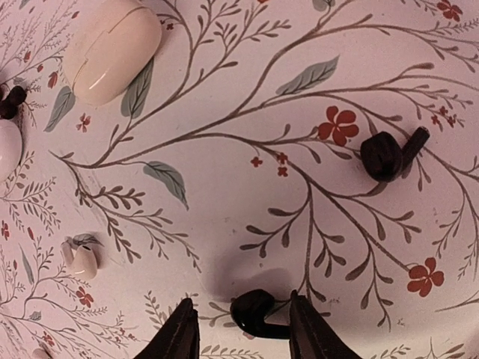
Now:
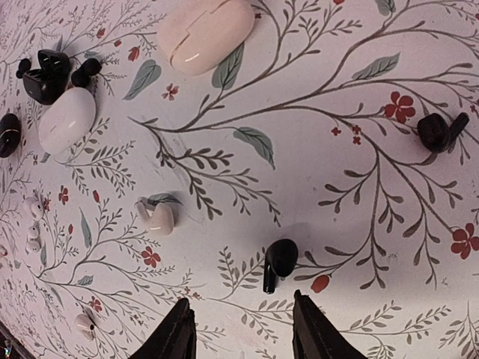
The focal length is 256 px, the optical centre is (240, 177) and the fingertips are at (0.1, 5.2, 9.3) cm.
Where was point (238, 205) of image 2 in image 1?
[155, 248]
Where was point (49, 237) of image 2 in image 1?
[0, 271]
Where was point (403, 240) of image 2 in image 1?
[346, 284]
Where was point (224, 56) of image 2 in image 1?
[130, 79]
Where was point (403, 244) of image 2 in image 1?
[347, 287]
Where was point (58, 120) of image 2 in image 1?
out of view
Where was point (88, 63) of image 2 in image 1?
[13, 92]
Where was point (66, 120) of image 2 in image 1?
out of view
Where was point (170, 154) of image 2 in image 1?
[86, 192]
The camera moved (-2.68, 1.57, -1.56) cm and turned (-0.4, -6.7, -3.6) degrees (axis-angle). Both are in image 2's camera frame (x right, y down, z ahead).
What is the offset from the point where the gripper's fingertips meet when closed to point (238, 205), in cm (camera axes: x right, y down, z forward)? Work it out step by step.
Same point in image 1: (155, 248)
Lens distortion: too large to triangulate
Depth by eye: about 12.9 cm
Right of the camera = (x - centre x) * depth / focal length = (238 - 240) * 12.9 / 256 = -0.1 cm
Down from the camera = (y - centre y) * depth / focal length = (205 - 177) * 12.9 / 256 = 1.4 cm
From the fingertips = (right, down, depth) - fingertips = (-0.1, 1.4, 12.9) - (0.1, 5.2, 9.3) = (-0.2, -3.8, 3.6) cm
Is that point where the fingertips would close? no
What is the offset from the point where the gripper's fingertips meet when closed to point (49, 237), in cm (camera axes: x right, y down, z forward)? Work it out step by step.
Same point in image 1: (0, 271)
Lens distortion: too large to triangulate
Depth by eye: about 19.3 cm
Right of the camera: about -18.2 cm
Down from the camera: about 5.7 cm
From the fingertips = (right, down, depth) - fingertips = (-18.2, 5.7, 19.3) - (0.1, 5.2, 9.3) = (-18.3, 0.5, 10.0) cm
Is that point where the fingertips would close? no
